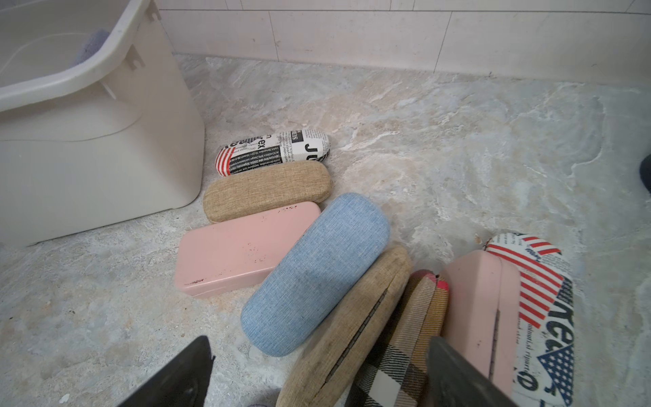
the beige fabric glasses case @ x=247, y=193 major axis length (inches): 6.3
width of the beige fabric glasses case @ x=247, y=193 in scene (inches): 2.2
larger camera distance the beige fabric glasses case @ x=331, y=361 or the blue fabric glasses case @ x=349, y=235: blue fabric glasses case
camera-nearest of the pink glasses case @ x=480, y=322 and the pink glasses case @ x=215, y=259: pink glasses case @ x=480, y=322
